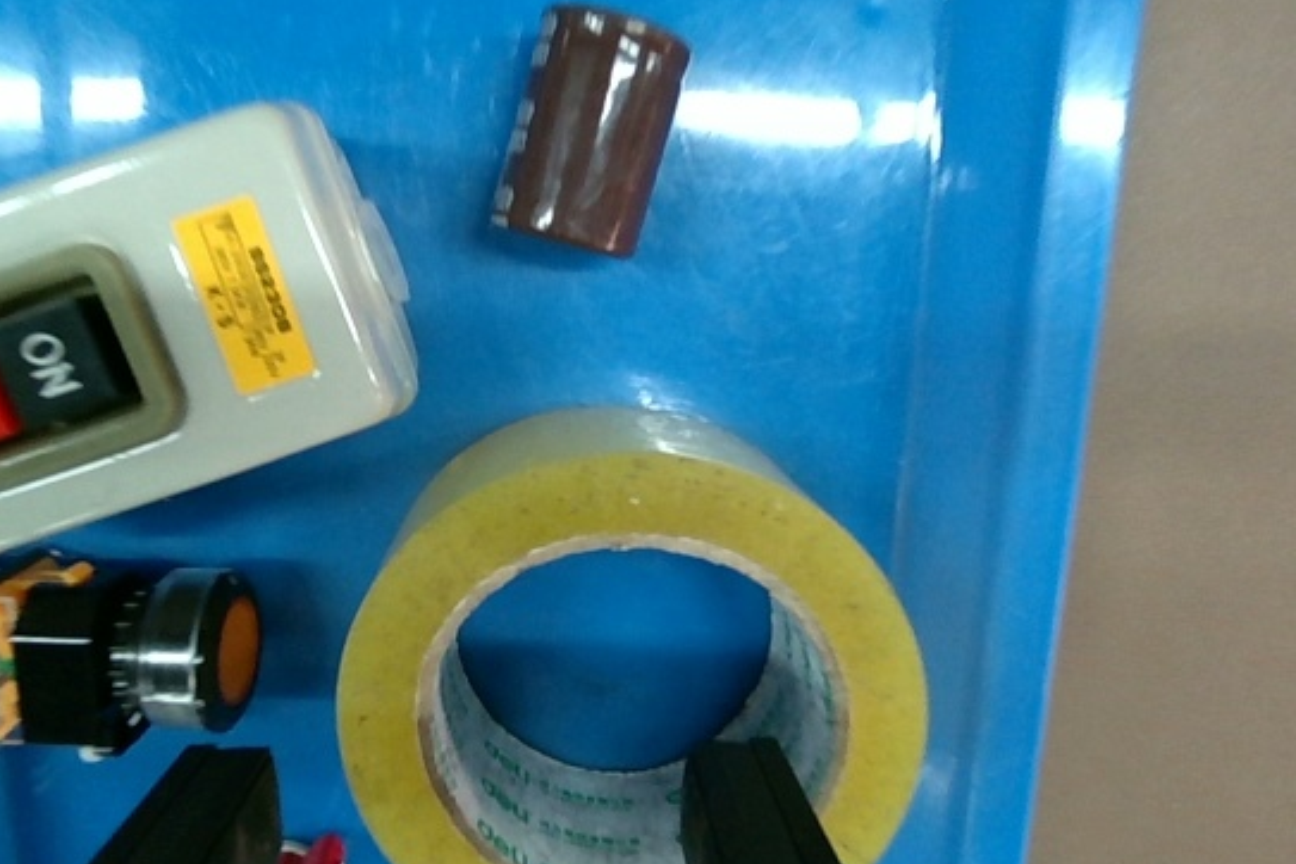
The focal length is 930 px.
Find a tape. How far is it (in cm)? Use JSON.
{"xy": [855, 652], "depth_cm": 17.2}
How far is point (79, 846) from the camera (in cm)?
23.2
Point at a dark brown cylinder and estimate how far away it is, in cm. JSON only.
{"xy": [593, 130], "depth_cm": 17.2}
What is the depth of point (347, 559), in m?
0.22
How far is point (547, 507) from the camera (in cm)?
16.4
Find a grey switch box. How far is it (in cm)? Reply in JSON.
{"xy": [91, 340], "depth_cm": 14.9}
